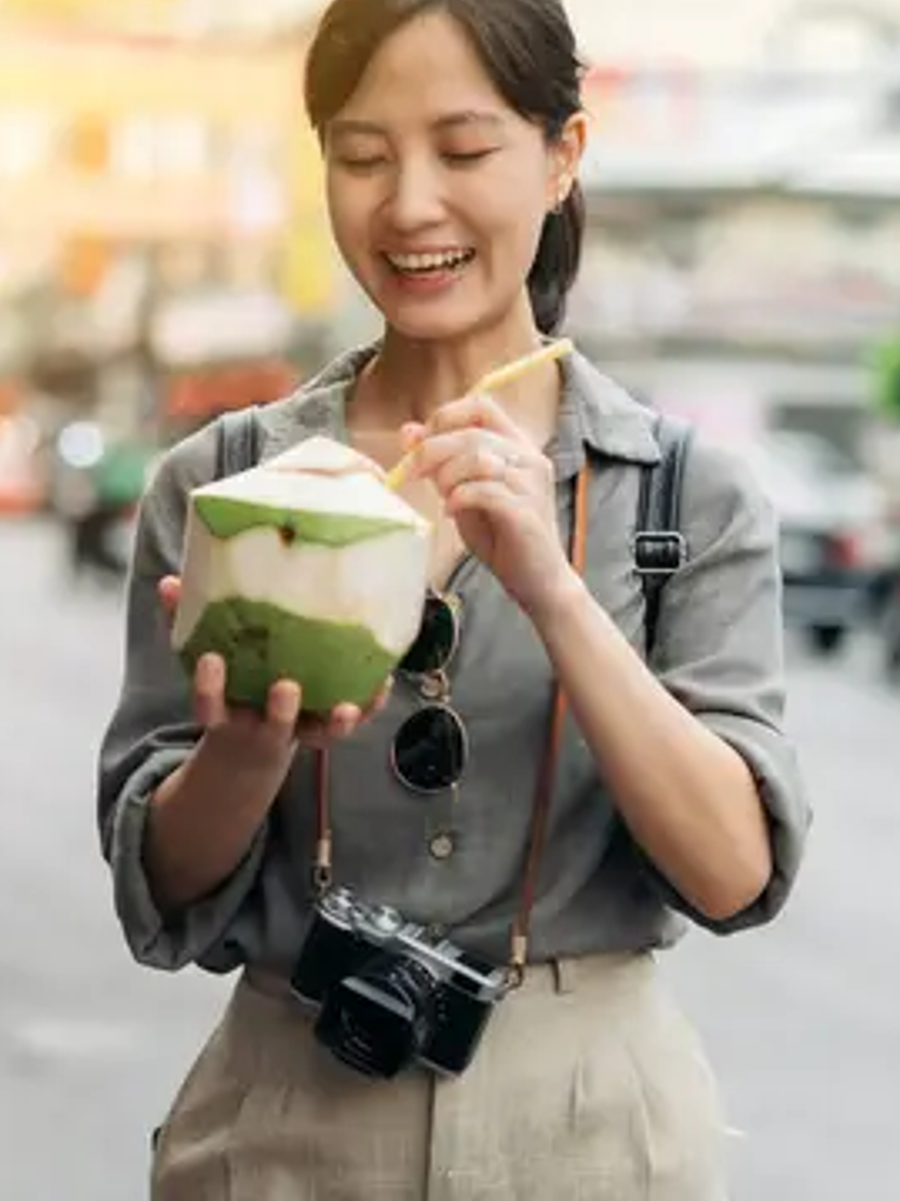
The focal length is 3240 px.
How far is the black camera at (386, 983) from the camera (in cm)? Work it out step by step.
Opposite edges: (299, 952), (478, 1044)
Actual size: about 14.3 cm
Size in the image = sqrt((478 - 299)^2 + (1044 - 952)^2) = 201 px
Depth = focal length * actual size / size in the image = 3240 * 14.3 / 201 = 230.5 cm
